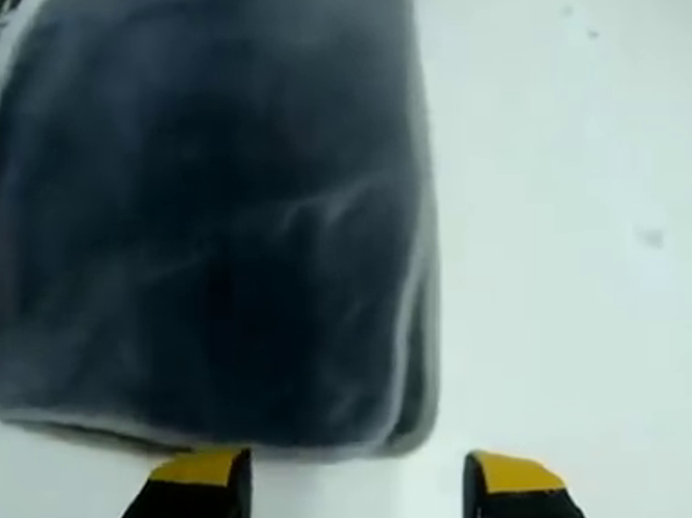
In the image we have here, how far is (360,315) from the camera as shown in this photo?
19.1cm

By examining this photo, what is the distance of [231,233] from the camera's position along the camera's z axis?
0.195 m

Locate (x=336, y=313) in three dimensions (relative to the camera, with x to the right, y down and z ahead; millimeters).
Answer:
(-4, 27, 190)

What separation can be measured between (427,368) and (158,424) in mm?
143

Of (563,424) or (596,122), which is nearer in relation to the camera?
(563,424)

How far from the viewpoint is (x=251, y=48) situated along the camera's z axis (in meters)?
0.223

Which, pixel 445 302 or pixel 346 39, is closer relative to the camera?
pixel 445 302

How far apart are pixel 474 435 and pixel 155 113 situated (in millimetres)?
265

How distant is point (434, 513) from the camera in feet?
0.567

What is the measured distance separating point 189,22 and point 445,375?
0.286 meters

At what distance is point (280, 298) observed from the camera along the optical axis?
189mm

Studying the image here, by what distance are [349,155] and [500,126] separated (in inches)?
4.08

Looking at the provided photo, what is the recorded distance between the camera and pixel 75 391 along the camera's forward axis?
0.167 m

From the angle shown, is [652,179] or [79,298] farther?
[652,179]

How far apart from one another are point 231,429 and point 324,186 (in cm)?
13.5

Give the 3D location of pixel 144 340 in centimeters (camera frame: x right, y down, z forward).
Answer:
(-10.5, 4.1, 17.8)

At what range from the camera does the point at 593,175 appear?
8.91 inches

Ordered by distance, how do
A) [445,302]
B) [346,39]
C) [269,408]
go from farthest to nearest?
[346,39]
[445,302]
[269,408]

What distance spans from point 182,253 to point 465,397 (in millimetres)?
168

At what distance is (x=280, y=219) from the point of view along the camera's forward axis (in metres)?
0.199

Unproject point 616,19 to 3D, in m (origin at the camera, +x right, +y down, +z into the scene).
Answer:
(0.294, -0.269, 0.281)

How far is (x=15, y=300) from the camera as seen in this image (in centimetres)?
17.4

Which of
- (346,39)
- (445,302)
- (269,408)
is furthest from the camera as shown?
(346,39)
